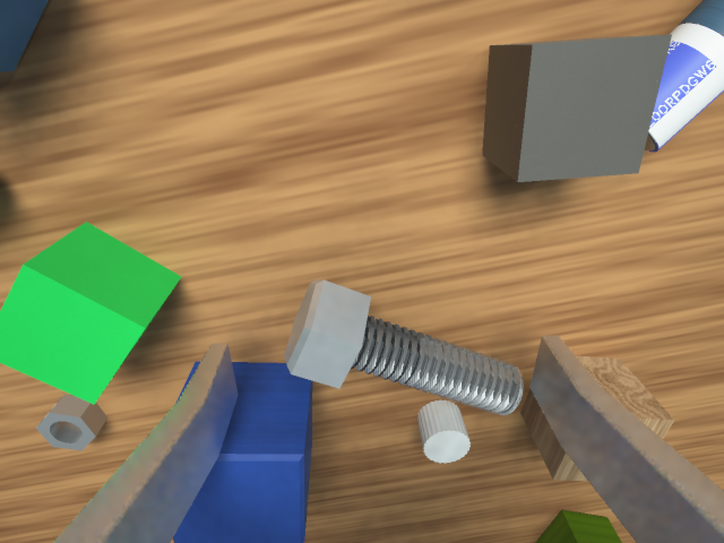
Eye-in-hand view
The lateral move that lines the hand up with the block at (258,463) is 40 millimeters to the left.
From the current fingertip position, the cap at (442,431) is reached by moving 25 millimeters to the right, 43 millimeters down and 11 millimeters forward.
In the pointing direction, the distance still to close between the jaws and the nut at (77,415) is 16 millimeters.
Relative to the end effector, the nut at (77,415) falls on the left.
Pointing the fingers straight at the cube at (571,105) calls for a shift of 41 millimeters to the right and 80 millimeters up.
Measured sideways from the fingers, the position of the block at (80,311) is 87 millimeters to the left.
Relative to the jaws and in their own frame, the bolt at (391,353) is 2 millimeters to the right, 2 millimeters up and 4 millimeters forward.
